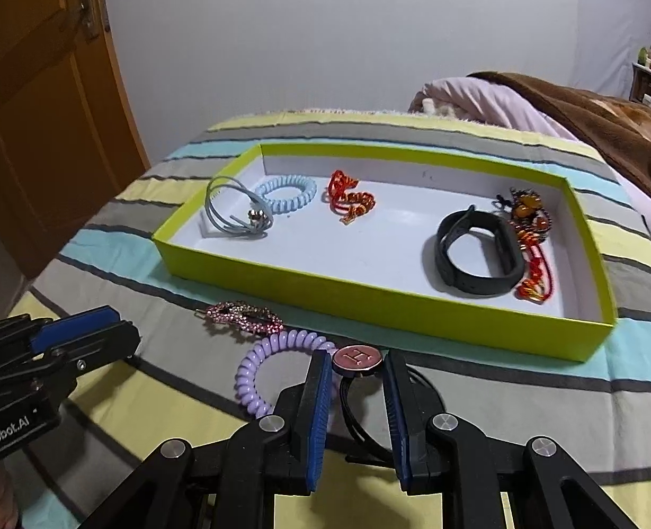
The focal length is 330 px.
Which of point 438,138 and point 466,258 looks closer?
point 466,258

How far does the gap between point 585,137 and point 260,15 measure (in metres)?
1.14

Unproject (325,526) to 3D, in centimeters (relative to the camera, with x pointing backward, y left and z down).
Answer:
(-9.9, 0.3, 10.4)

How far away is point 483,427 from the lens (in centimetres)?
12.0

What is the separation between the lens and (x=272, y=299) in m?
0.19

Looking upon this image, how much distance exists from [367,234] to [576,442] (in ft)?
0.60

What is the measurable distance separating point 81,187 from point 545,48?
7.015ft

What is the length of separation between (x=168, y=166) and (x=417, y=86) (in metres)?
1.20

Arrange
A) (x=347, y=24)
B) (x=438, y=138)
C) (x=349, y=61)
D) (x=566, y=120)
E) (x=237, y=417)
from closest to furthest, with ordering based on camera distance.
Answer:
(x=237, y=417) < (x=438, y=138) < (x=566, y=120) < (x=347, y=24) < (x=349, y=61)

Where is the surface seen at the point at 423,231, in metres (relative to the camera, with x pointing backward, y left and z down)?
(-0.220, -0.068, -0.024)

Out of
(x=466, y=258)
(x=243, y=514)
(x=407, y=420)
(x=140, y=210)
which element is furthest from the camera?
(x=140, y=210)

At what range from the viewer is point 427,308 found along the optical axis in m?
0.14

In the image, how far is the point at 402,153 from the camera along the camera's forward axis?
9.99 inches

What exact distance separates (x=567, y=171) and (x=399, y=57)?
3.750 ft

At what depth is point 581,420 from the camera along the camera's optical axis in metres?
0.11

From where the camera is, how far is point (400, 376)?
0.10m

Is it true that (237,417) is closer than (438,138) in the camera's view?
Yes

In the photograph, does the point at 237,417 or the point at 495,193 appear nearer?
the point at 237,417

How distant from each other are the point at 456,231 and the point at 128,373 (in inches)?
8.93

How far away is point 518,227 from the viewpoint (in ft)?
0.64

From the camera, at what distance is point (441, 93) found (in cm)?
60.8

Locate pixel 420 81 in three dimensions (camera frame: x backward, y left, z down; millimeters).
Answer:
(-1203, -391, -794)

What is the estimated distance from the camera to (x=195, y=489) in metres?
0.06
